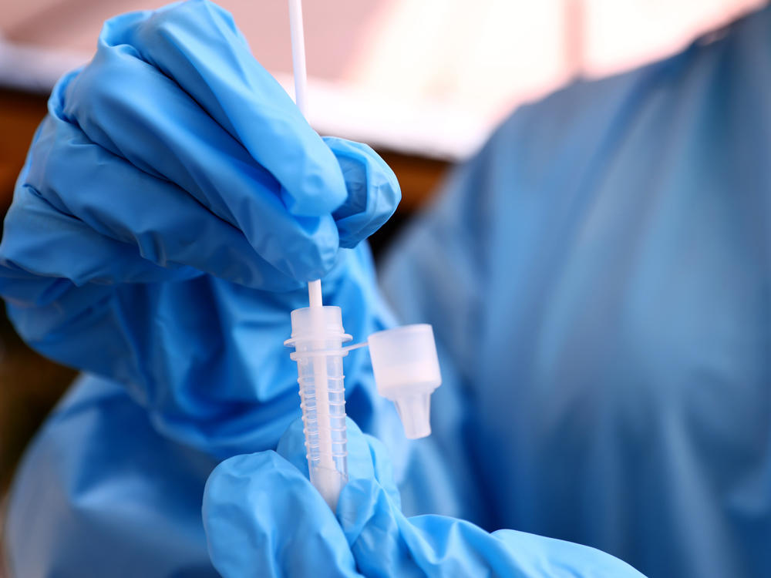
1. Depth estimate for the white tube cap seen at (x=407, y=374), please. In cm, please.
18.5
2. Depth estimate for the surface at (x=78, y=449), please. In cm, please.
26.0
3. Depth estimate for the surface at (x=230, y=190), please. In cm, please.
18.6
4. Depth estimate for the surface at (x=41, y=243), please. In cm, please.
19.9
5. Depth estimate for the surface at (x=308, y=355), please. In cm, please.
19.0
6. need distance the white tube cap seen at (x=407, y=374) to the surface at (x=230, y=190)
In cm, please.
5.5
